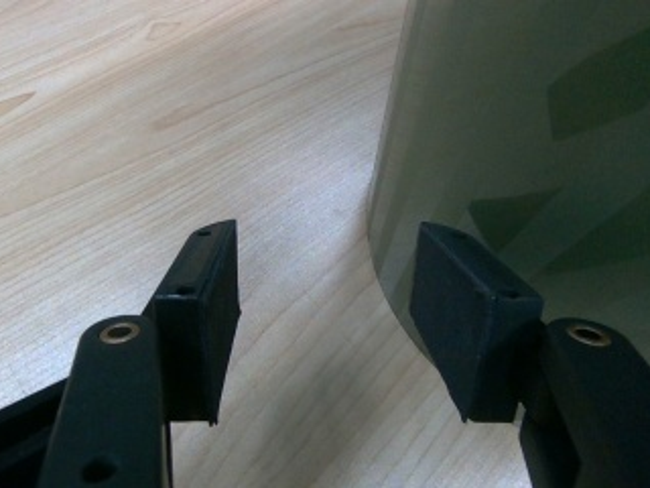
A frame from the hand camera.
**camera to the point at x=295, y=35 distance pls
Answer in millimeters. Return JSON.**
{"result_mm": 235}

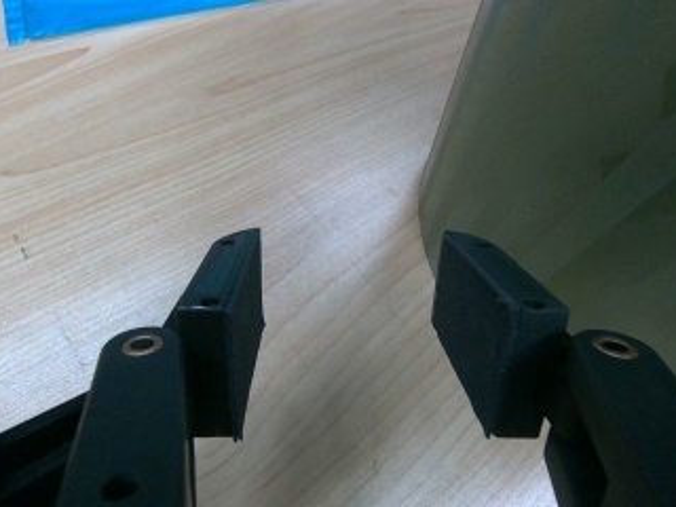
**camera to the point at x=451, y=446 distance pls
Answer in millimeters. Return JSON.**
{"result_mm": 149}

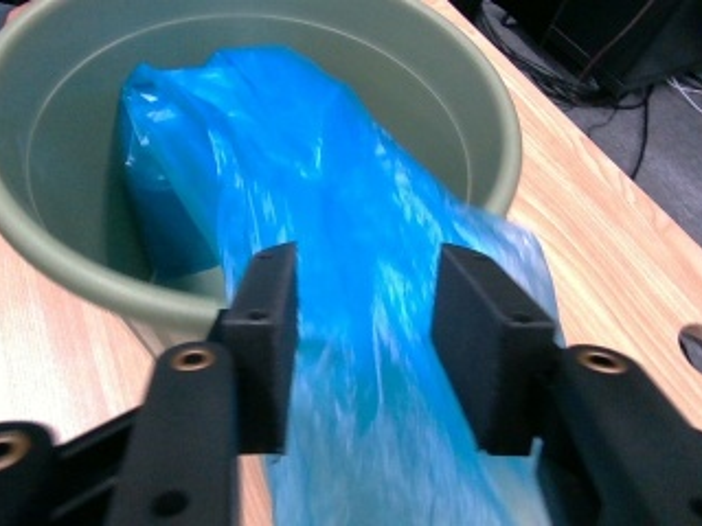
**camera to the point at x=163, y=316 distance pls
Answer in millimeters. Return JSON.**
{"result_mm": 131}

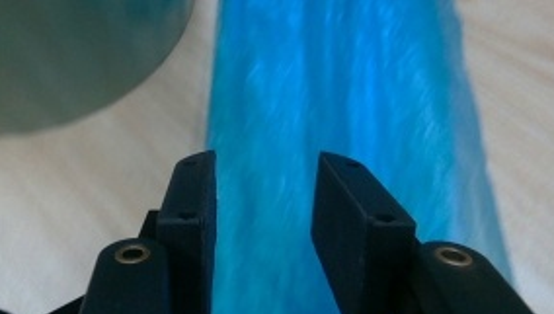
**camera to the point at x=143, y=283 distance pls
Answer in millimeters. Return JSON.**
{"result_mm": 62}

